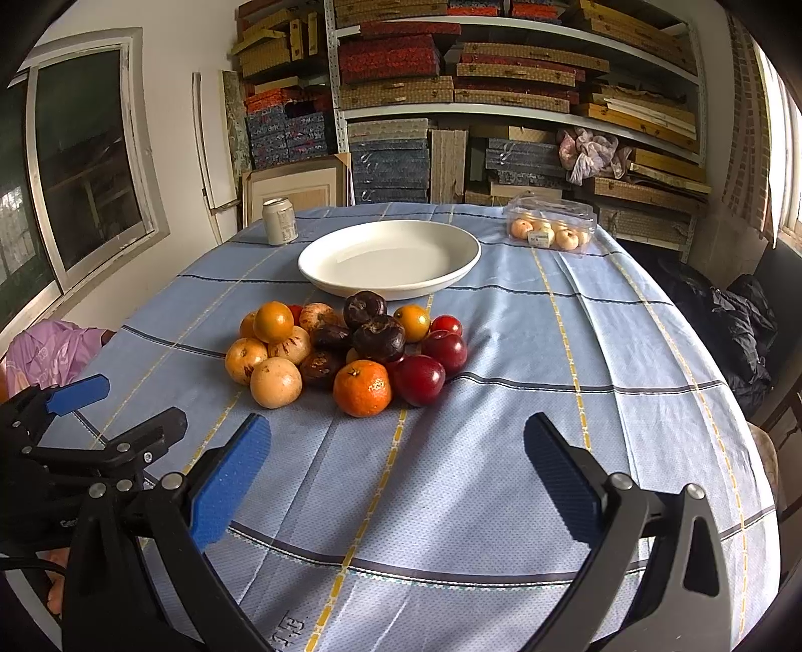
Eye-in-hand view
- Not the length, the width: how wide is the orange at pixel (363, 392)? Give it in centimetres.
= 4.4
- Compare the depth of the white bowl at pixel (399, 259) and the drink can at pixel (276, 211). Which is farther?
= drink can
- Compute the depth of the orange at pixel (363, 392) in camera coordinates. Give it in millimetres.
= 221
